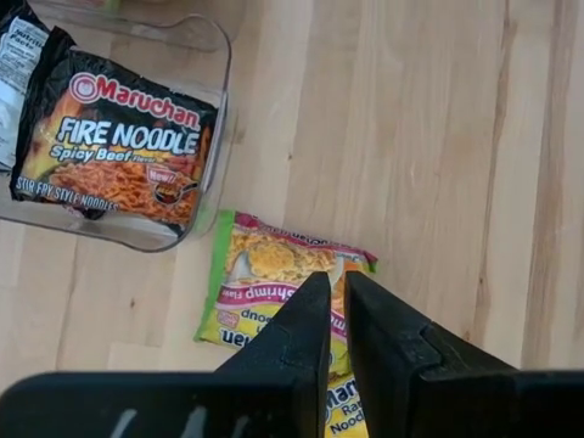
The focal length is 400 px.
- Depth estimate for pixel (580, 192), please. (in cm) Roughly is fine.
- approximately 36 cm
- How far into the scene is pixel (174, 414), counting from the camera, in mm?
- approximately 36 mm
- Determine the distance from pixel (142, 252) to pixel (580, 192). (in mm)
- approximately 413 mm
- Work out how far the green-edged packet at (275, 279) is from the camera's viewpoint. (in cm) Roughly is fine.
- approximately 33 cm
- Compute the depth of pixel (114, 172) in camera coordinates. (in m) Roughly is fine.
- approximately 0.31 m
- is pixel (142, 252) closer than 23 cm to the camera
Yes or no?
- no
